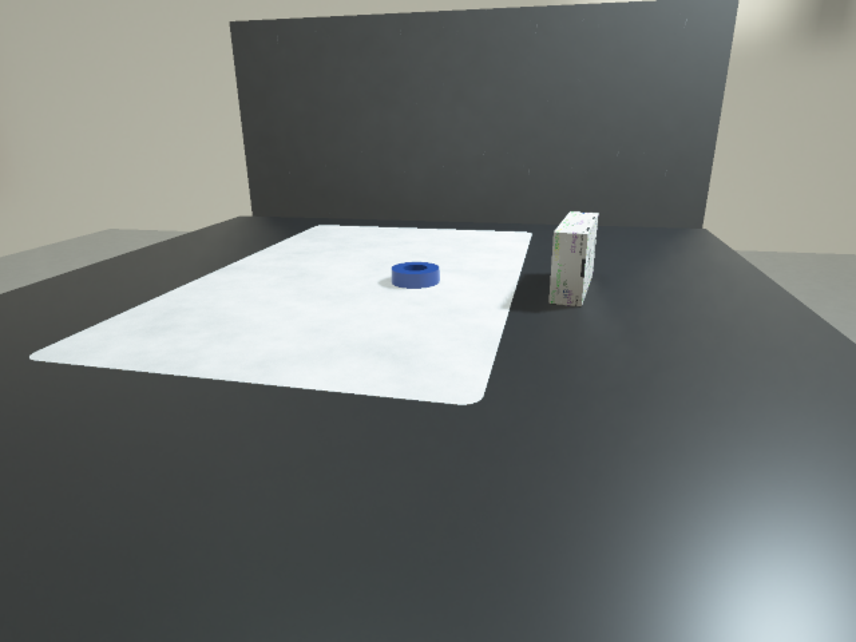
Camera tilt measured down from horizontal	20°
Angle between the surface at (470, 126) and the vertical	0°
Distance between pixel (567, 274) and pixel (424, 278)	0.177 m
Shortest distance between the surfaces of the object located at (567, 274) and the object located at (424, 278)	0.146 m
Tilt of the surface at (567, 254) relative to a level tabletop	90°
